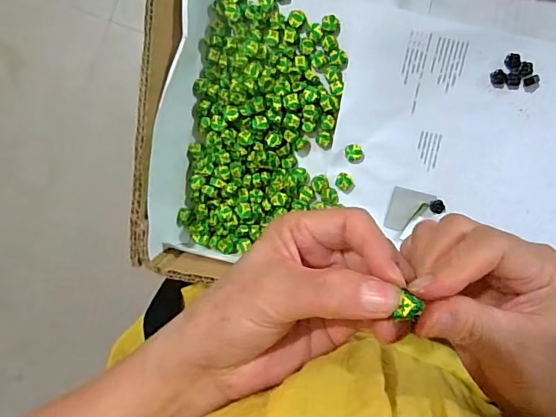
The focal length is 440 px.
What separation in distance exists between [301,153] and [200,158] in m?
0.076

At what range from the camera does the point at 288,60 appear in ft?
1.066

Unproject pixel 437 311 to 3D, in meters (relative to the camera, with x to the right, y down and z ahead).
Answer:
(0.066, 0.041, 0.175)

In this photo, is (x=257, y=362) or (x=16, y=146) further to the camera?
(x=16, y=146)

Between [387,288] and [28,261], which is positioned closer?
[387,288]

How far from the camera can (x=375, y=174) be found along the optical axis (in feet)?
1.124

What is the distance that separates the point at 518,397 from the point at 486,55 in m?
0.240

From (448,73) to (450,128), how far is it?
0.139 feet

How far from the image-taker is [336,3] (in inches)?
12.42

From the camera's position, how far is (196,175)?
1.159 feet

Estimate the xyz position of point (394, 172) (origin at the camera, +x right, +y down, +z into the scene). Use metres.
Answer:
(0.095, -0.030, 0.341)

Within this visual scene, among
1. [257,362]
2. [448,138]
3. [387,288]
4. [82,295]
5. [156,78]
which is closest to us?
[387,288]

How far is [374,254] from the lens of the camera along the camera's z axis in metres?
0.192

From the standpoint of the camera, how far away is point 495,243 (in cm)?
17.9

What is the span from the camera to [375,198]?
0.347 metres

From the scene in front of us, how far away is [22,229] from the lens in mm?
829

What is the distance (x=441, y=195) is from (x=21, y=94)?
724 millimetres

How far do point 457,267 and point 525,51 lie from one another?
0.223 metres

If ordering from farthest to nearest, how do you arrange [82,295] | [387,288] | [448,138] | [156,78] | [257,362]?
[82,295] > [448,138] > [156,78] > [257,362] > [387,288]

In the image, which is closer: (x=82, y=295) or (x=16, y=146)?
(x=16, y=146)

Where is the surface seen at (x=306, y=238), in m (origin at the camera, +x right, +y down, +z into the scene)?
(0.016, 0.014, 0.223)

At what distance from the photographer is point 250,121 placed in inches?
13.28

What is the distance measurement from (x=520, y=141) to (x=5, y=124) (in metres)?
0.788
